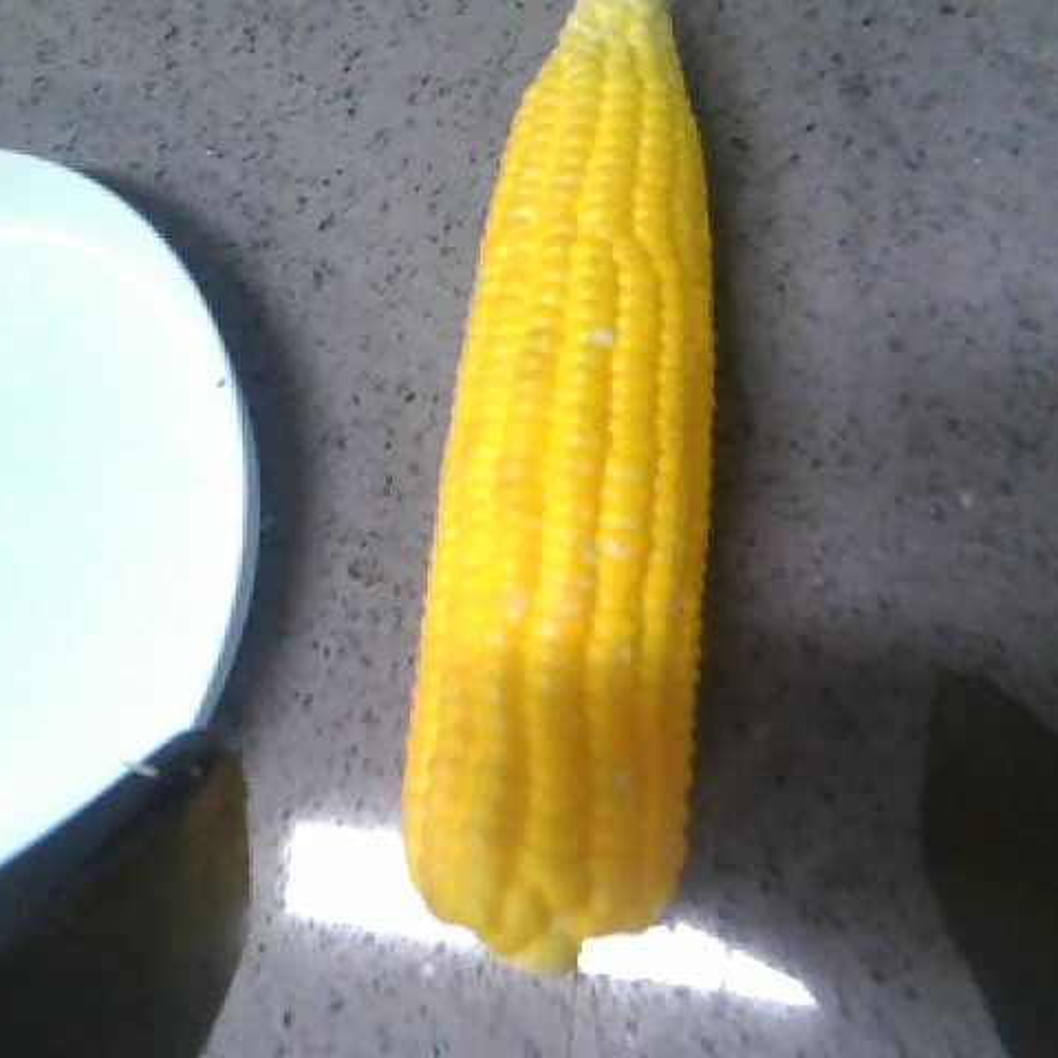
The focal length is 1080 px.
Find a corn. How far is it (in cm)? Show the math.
Pixel: (560, 640)
Edges: (444, 474), (706, 493)
Span in the image = √((706 − 444)² + (493 − 474)²) = 263 px
True span ≈ 4.5 cm
Distance = focal length × true span ÷ span in the image = 1080 × 4.5 ÷ 263 = 18.5 cm
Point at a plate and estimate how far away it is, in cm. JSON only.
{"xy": [65, 497], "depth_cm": 25.4}
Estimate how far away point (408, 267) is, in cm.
24.7
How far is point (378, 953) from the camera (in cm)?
21.8
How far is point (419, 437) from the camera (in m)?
0.239
